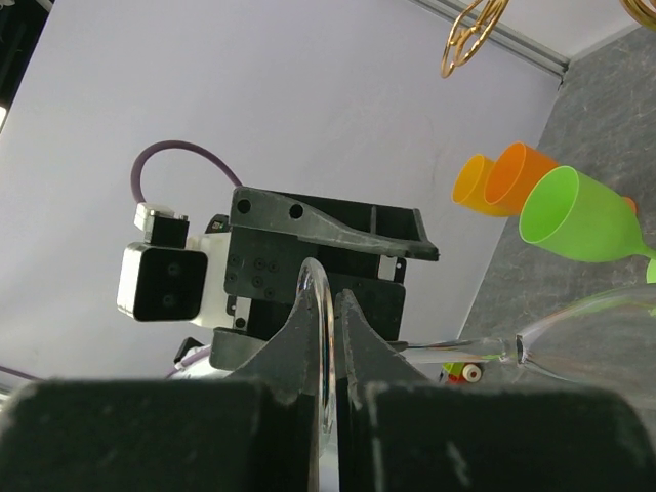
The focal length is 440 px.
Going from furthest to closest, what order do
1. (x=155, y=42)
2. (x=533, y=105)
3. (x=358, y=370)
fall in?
(x=533, y=105) → (x=155, y=42) → (x=358, y=370)

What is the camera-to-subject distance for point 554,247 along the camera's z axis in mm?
425

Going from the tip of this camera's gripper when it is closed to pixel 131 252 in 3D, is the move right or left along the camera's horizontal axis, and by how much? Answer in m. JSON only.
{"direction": "left", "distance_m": 0.110}

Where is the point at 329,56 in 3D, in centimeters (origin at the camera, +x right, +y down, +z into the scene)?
(0.4, -36.8, 86.1)

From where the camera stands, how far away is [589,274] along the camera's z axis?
576 mm

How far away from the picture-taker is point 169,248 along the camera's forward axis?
25.2cm

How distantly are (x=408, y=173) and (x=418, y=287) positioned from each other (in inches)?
9.23

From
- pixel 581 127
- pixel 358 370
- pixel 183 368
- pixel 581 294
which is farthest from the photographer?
pixel 581 127

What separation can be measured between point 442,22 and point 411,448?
0.99 metres

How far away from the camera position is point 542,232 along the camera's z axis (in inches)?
17.84

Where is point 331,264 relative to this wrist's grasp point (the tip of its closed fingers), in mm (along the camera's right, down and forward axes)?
(2, -6, 102)

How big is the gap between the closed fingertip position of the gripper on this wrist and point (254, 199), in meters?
0.10

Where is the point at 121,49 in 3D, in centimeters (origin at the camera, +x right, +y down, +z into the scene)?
(-38.0, -36.1, 81.7)

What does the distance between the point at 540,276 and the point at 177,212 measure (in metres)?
0.65

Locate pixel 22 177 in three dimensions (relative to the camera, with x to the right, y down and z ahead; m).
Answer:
(-0.560, -0.125, 0.813)

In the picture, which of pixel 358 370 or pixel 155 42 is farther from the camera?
pixel 155 42

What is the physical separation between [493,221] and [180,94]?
2.186 ft

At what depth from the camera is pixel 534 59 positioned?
2.938 ft

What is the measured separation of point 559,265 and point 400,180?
0.36 meters

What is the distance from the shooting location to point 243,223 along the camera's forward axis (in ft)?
0.78

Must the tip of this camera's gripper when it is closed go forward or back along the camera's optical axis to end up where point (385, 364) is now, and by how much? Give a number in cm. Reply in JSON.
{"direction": "back", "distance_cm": 6.5}

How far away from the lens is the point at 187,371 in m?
0.49

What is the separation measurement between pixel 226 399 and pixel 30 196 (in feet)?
3.14

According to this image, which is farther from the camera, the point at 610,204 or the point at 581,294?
the point at 581,294

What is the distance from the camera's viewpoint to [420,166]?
0.90 metres

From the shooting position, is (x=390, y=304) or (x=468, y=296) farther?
(x=468, y=296)

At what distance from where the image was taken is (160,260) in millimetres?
247
